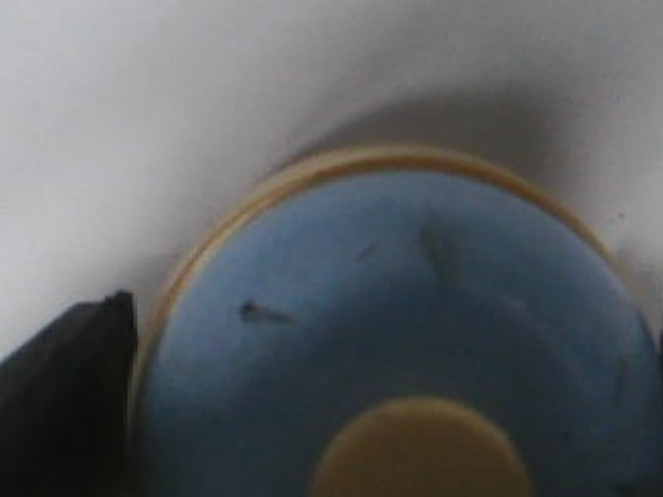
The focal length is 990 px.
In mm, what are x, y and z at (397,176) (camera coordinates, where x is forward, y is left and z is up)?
(100, -7, 7)

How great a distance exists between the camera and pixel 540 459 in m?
0.09

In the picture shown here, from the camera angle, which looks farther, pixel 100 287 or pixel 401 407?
pixel 100 287

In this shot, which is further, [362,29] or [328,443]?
[362,29]

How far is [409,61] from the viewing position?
0.14 m

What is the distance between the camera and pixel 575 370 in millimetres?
93

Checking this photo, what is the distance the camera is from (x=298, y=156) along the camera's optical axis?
0.15 m

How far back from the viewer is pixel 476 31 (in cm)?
14.5

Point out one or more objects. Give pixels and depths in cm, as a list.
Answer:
- bell (356, 324): 9.1 cm

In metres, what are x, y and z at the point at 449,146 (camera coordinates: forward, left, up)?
(0.146, -0.018, 0.015)

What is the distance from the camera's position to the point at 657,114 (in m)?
0.14

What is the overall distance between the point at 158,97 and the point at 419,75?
1.52 inches

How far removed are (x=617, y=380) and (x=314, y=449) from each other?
29 millimetres

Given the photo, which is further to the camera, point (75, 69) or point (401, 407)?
point (75, 69)

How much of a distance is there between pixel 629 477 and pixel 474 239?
0.087 feet

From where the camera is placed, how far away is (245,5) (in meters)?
0.14

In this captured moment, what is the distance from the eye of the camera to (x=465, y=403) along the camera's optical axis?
0.297 ft

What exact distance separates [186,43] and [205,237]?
29mm
